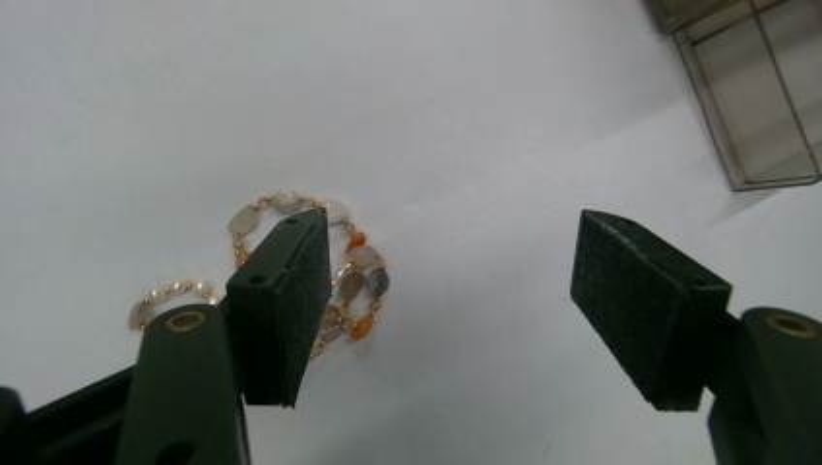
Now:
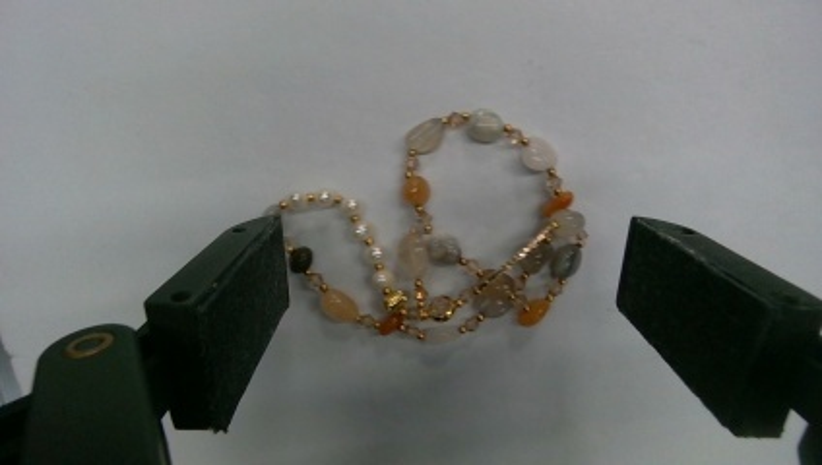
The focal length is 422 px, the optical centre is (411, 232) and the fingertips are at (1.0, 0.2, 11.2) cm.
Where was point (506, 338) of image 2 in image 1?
[351, 352]
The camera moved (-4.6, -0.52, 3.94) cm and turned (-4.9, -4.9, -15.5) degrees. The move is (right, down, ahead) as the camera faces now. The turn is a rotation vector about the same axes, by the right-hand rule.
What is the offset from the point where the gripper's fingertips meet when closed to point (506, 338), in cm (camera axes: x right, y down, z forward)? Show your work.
Same point in image 1: (351, 352)
Lens distortion: small
Corrected for the turn = (351, 352) rotated by (4.9, 4.9, 15.5) degrees = (364, 298)
Disparity in x = 364 - 506 = -142 px
Pixels from centre = 364 - 411 = -47 px
Depth = (focal length * move right - pixels from centre * move ahead) / disparity = (422 * (-4.6) - (-47) * 3.94) / (-142) = (-1941.2 - (-185.18)) / (-142) = -1756.02 / (-142) = 12.4 cm
Right of the camera = (x - centre x) * depth / focal length = (506 - 411) * 12.4 / 422 = 2.8 cm
Down from the camera = (y - centre y) * depth / focal length = (338 - 232) * 12.4 / 422 = 3.1 cm
From the fingertips = (right, down, depth) - fingertips = (2.8, 3.1, 12.4) - (1.0, 0.2, 11.2) = (1.8, 2.9, 1.2) cm
Between the fingers? no
